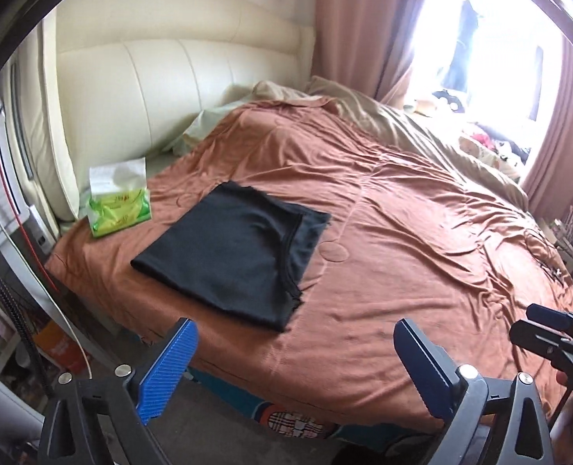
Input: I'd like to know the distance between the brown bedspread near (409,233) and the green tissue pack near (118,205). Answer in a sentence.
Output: From the brown bedspread near (409,233) to the green tissue pack near (118,205) it is 610 millimeters.
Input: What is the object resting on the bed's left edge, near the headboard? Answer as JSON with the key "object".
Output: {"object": "green and white packet"}
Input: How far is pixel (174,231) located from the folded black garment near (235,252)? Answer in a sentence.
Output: The 3D distance between pixel (174,231) and the folded black garment near (235,252) comes to 119 millimeters.
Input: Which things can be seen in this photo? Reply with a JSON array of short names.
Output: ["bed", "brown bedspread", "folded dark cloth", "green and white packet", "cream headboard", "curtains", "window", "blue and black gripper fingers"]
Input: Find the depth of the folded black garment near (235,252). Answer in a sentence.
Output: The distance between the lens and the folded black garment near (235,252) is 366 millimeters.
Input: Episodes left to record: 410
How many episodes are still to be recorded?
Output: 410 episodes
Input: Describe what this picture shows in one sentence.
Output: A folded dark cloth and a green and white packet lie on a bed with a brown cover, with blue and black gripper fingers in the foreground and a bright window behind.
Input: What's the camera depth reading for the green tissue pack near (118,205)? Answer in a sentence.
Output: The estimated depth of the green tissue pack near (118,205) from the camera is 367 millimeters.
